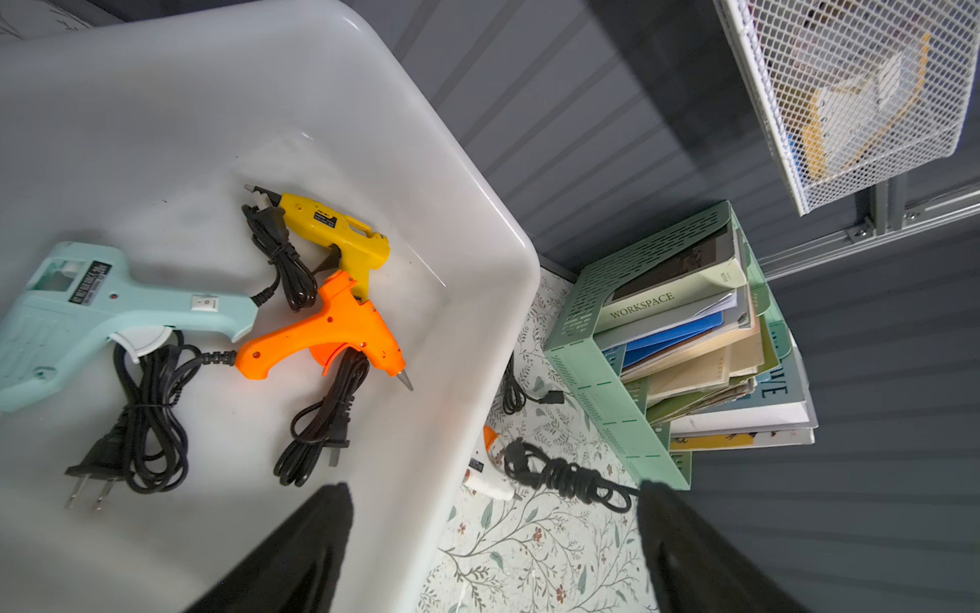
the orange glue gun near 327,335 left or right of hand: Left.
gripper-closest of the pale blue glue gun near 105,313 and the small white glue gun near 486,474: The pale blue glue gun.
wrist-cam TCP alignment to the yellow glue gun near 335,228: Left: 0.15 m, up: 0.00 m.
axial distance tip to the orange glue gun near 327,335: 0.19 m.
forward reach from fingertips to the yellow glue gun near 335,228: 0.27 m.
